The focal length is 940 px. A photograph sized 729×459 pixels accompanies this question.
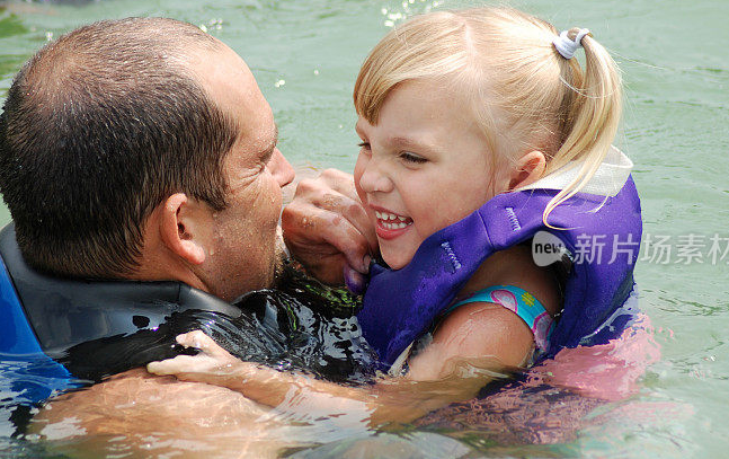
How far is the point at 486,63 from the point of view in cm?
325

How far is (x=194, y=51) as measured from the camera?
3096 mm

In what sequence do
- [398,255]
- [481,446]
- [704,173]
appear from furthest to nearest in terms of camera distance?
[704,173]
[398,255]
[481,446]

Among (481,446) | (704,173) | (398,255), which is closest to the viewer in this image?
(481,446)

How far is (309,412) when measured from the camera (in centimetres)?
294

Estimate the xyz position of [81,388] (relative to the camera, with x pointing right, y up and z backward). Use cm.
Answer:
(-90, -50, -295)

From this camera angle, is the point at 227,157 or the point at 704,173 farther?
the point at 704,173

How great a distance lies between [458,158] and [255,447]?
3.87 ft

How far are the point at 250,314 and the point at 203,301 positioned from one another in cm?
30

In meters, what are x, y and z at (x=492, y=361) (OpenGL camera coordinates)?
(0.42, -0.43, -3.08)

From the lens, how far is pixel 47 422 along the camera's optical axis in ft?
9.59

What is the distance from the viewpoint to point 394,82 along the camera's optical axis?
3.23 meters

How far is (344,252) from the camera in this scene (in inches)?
142

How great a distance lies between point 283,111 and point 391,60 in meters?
2.74

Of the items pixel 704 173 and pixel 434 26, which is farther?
pixel 704 173

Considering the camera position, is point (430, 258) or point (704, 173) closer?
point (430, 258)

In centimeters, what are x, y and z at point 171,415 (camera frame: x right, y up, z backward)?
(-58, -56, -282)

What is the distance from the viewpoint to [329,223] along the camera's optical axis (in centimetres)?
358

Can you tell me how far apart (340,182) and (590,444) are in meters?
1.48

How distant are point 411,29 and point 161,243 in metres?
1.17

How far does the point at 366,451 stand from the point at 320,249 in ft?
3.42

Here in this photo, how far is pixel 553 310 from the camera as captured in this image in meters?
3.26

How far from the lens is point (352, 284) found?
3675 millimetres
